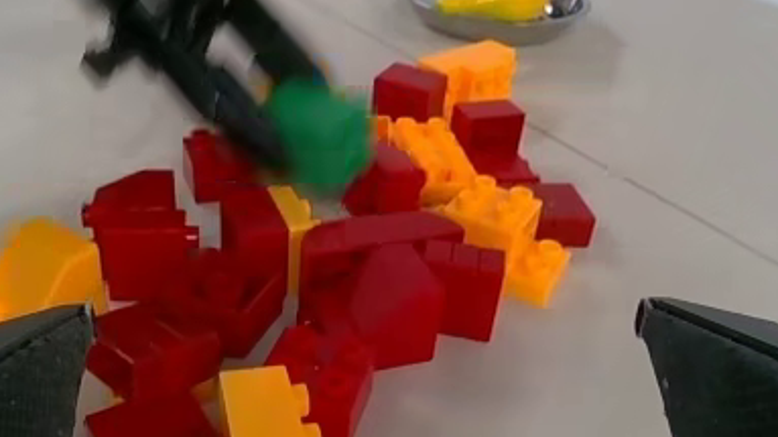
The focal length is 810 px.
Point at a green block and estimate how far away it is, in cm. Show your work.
Position in the image: (326, 129)
Opposite edges: (307, 84), (345, 187)
Size in pixels = sqrt((345 - 307)^2 + (187 - 84)^2) = 110 px
Actual size: about 4.3 cm
Depth = focal length * actual size / size in pixels = 810 * 4.3 / 110 = 31.7 cm
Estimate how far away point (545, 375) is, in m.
0.277
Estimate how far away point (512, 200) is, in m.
0.315
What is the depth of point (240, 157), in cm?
32.6
